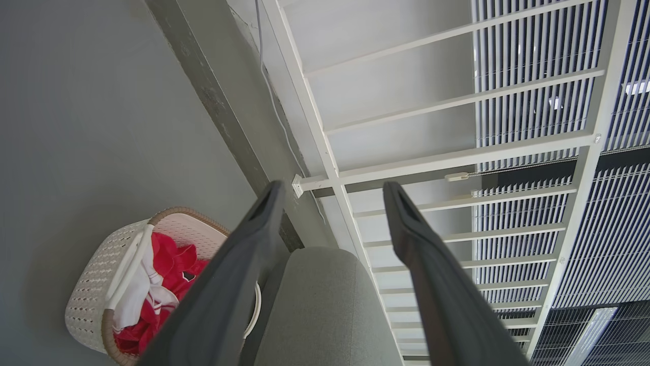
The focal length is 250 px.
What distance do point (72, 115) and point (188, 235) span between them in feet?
0.914

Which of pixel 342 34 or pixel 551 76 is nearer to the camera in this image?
pixel 551 76

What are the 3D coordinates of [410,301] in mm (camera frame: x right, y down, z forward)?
(476, 693, 1349)

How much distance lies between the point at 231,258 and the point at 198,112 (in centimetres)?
69.3

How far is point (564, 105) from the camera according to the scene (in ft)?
2.412

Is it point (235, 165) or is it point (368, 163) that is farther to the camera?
point (368, 163)

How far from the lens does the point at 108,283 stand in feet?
0.955

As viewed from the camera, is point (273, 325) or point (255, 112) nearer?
point (273, 325)

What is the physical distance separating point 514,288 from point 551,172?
644mm

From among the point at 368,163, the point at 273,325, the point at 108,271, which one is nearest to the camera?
the point at 108,271

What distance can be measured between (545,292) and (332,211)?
1.049 m

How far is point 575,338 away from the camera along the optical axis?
4.542 feet

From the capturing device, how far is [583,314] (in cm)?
126.3

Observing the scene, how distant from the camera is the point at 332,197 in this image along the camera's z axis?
1226mm

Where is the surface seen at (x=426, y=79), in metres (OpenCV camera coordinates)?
(0.387, -0.358, 0.923)

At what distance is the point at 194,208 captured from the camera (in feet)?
1.961

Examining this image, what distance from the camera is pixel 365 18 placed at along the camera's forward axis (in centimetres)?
83.6

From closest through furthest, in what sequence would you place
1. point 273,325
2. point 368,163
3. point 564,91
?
point 273,325, point 564,91, point 368,163

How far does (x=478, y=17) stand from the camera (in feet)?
2.157

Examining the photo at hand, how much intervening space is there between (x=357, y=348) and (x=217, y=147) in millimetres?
626

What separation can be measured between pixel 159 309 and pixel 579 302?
1.863m

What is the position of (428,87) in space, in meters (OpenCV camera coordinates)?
(0.401, -0.333, 0.938)

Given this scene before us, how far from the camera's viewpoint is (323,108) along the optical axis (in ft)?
3.410
